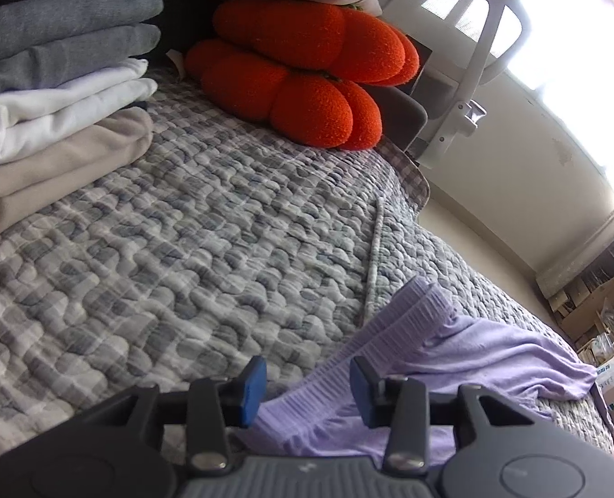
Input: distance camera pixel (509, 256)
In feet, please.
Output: 7.3 feet
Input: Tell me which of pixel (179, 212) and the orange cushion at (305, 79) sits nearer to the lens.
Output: pixel (179, 212)
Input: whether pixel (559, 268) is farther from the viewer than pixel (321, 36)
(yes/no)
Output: yes
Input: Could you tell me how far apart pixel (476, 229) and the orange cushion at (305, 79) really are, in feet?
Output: 7.0 feet
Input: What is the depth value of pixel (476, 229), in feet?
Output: 7.3 feet
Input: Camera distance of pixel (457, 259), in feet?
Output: 1.3 feet
